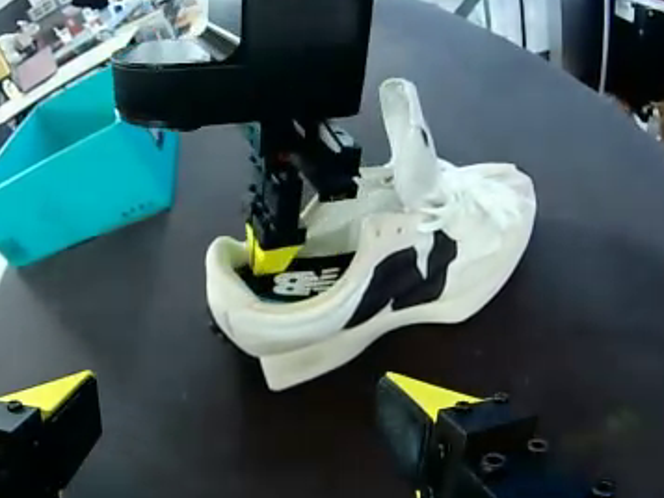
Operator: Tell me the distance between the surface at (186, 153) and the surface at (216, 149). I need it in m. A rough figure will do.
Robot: Best guess: 0.06 meters.
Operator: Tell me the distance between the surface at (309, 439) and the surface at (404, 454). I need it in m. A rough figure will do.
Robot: Best guess: 0.19 meters.
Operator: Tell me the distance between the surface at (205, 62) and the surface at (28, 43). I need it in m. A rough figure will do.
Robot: Best guess: 5.56 meters.
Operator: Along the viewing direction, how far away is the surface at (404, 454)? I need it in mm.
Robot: The surface at (404, 454) sits about 92 millimeters away.
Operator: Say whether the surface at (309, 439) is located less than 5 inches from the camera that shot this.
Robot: nope
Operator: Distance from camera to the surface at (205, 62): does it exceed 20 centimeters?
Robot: nope
